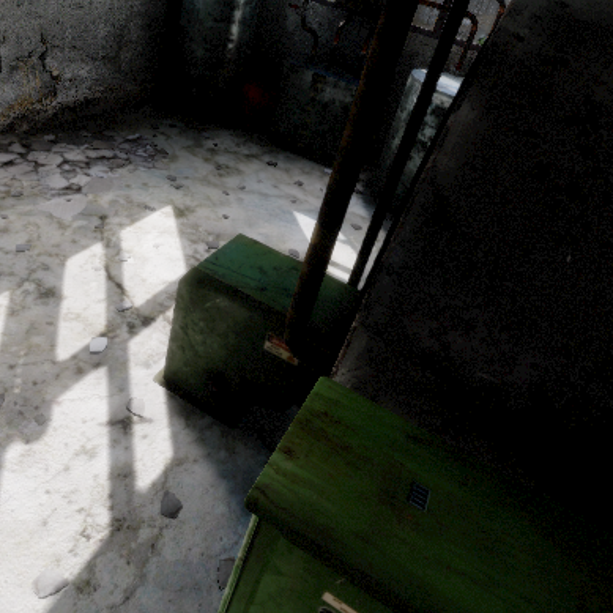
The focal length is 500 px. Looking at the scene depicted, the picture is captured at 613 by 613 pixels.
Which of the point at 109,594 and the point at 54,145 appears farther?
the point at 54,145

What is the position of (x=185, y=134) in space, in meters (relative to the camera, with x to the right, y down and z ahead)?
(-2.30, -3.26, 8.97)

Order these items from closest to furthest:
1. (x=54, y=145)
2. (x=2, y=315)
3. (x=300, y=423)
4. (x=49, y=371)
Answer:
(x=300, y=423)
(x=49, y=371)
(x=2, y=315)
(x=54, y=145)

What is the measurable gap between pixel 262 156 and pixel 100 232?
4009mm

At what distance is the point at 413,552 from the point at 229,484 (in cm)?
299

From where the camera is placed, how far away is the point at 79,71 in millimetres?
7873

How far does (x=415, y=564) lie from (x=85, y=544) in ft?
9.55

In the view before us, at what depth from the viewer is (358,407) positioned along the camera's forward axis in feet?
5.16

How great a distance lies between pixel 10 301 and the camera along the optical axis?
4763 mm

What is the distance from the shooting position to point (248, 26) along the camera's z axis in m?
8.77

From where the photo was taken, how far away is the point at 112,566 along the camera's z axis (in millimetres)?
3398

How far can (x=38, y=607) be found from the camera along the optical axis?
3.13m

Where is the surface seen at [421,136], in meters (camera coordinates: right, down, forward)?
(1.76, -2.67, 7.63)

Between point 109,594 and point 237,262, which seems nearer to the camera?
point 109,594

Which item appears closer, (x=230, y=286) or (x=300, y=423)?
(x=300, y=423)

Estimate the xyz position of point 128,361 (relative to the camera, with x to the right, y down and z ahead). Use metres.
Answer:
(-1.65, 0.47, 4.63)

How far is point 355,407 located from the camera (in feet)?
5.16

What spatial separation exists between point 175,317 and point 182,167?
15.0 ft

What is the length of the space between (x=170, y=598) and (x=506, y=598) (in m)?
2.72

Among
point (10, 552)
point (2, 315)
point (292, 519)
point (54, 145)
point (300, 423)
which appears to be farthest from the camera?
point (54, 145)

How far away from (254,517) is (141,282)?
458 cm

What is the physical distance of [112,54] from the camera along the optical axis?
8346mm

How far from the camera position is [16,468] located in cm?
365
